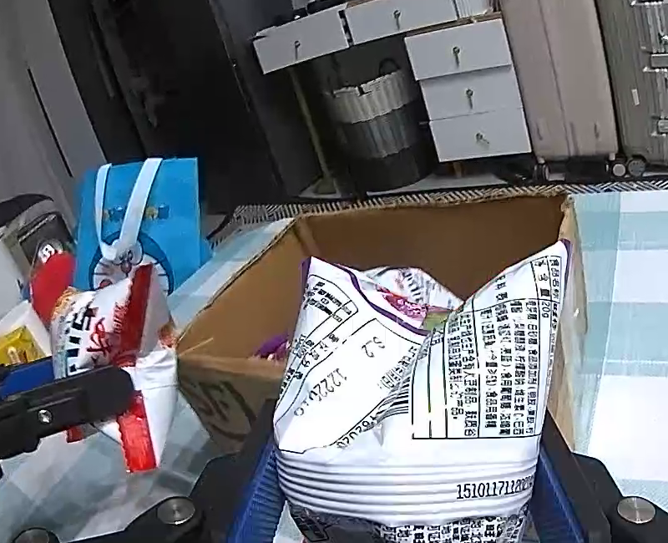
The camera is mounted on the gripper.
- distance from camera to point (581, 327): 27 cm.
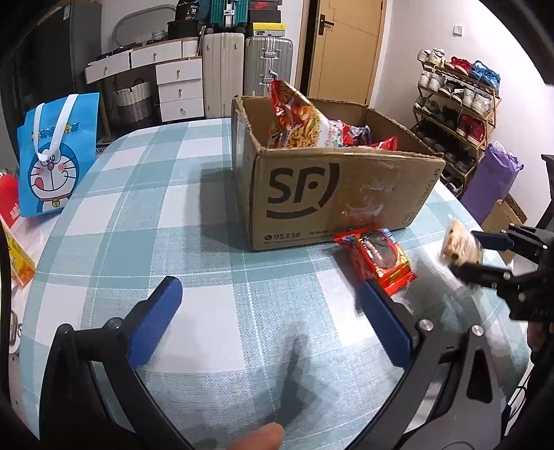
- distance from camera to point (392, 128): 25 cm.
